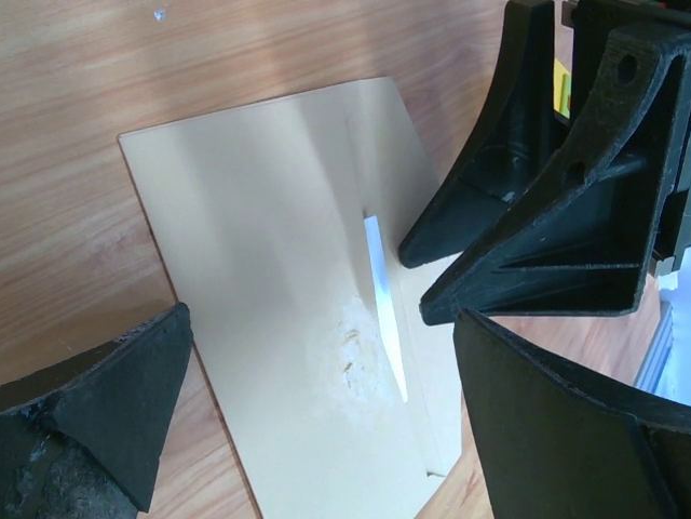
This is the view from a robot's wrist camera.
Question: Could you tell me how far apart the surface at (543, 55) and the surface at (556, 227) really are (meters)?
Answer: 0.069 meters

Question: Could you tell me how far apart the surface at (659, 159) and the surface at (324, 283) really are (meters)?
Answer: 0.124 meters

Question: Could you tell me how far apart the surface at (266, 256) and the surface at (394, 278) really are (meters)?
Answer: 0.079 meters

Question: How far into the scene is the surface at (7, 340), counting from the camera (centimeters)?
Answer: 11.6 centimeters

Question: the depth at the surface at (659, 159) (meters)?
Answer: 0.146 meters

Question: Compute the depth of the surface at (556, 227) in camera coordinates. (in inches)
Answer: 6.7 inches

